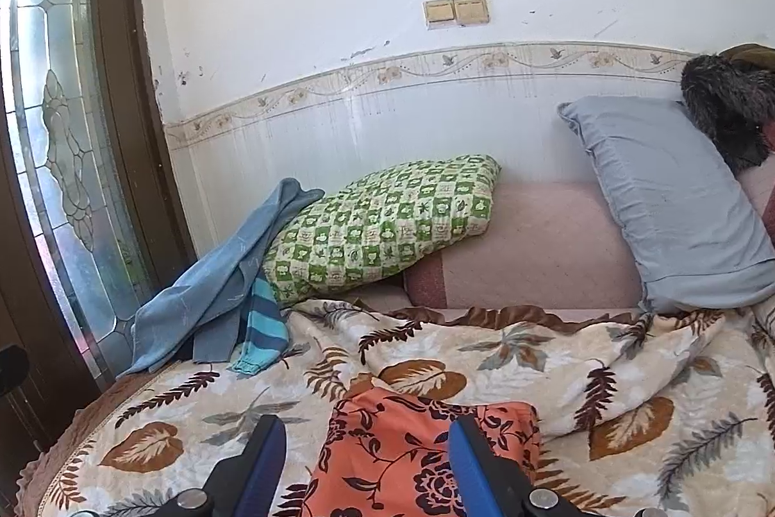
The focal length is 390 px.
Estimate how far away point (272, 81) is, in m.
1.09
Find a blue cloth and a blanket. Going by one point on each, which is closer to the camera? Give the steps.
Blue cloth: at (265, 341), depth ≈ 77.7 cm
Blanket: at (685, 416), depth ≈ 41.0 cm
Comparison: 41.0 < 77.7
Answer: blanket
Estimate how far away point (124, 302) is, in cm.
112.6
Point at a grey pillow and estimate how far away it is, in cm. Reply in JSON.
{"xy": [696, 237], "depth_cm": 54.5}
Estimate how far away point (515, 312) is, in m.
0.68
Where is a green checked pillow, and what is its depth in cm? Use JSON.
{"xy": [400, 213], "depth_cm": 79.9}
